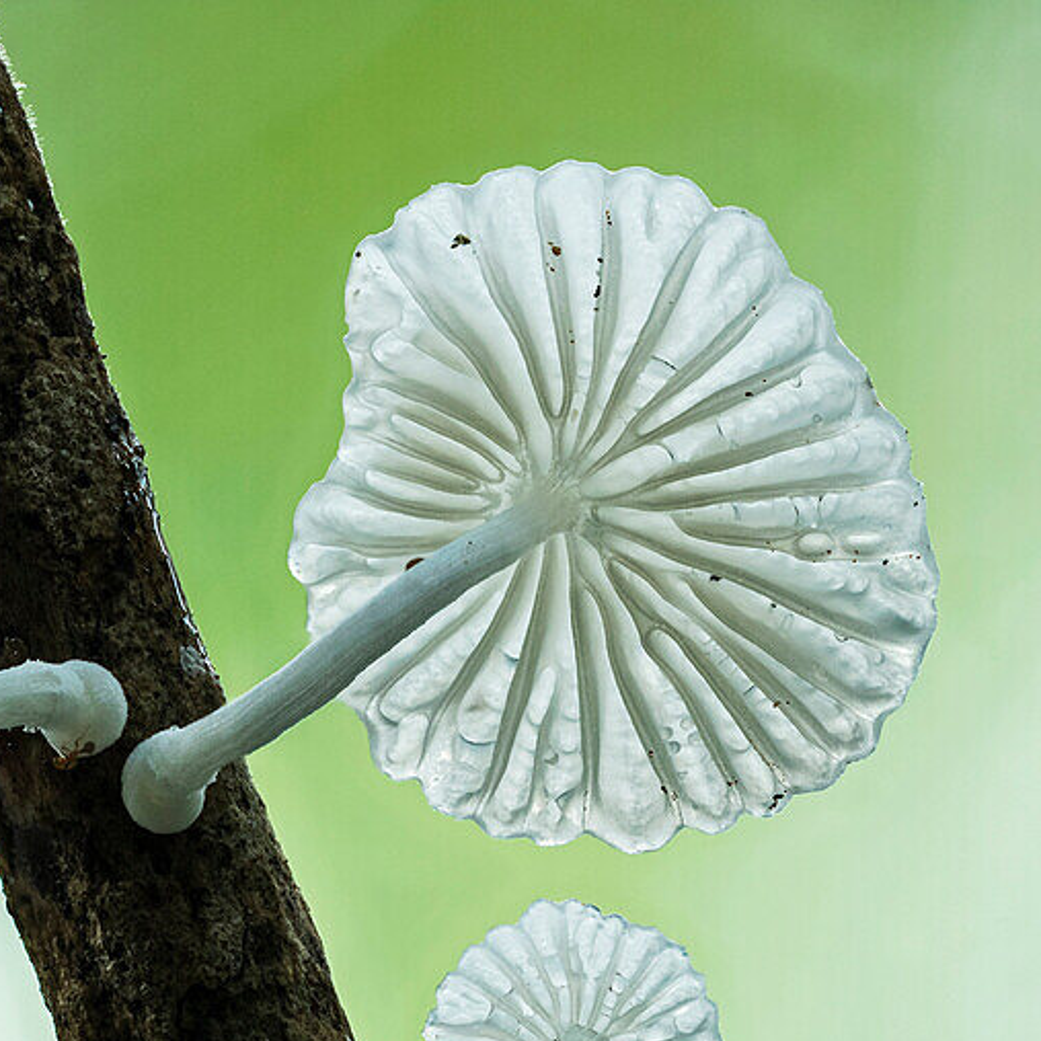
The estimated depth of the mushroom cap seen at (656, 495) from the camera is 8 centimeters.
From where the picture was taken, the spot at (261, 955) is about 8 centimeters away.
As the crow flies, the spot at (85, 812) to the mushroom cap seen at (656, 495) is 2 centimeters.
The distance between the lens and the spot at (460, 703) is 8 centimeters.
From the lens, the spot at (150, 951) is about 8 centimeters away.
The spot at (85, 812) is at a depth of 8 centimeters.
